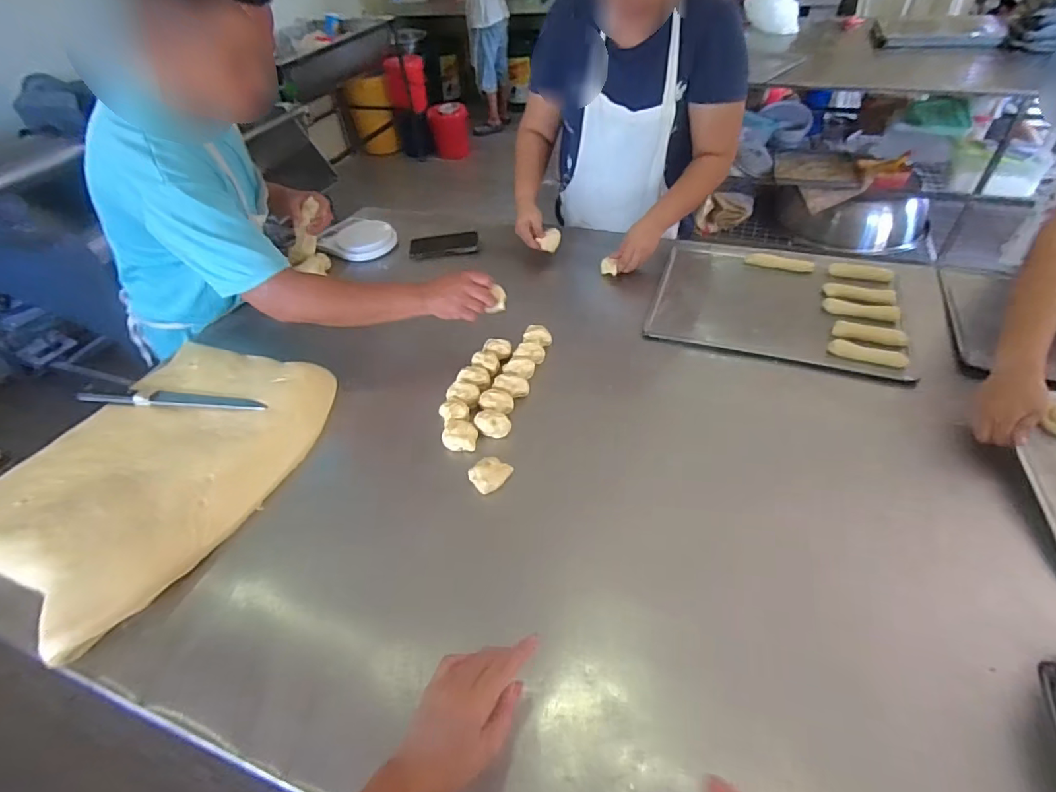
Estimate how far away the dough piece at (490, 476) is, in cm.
74.2
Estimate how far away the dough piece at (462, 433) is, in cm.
79.4
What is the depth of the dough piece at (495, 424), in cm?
80.6
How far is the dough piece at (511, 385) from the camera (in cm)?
86.2
